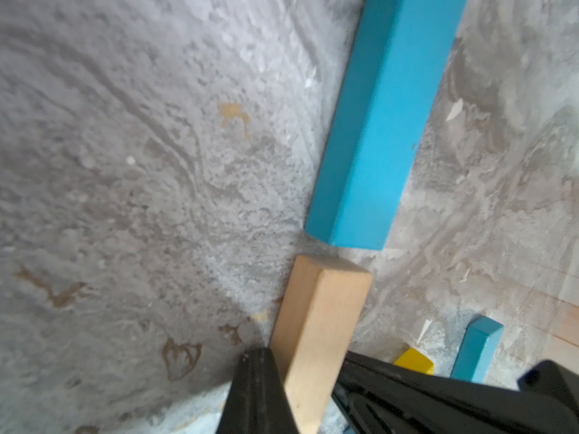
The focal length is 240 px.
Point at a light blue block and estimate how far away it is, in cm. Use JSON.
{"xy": [405, 35], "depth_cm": 6.9}
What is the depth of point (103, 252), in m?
0.06
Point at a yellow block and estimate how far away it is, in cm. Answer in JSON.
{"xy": [412, 360], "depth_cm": 15.6}
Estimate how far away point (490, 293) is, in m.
0.21
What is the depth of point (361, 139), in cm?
7.3
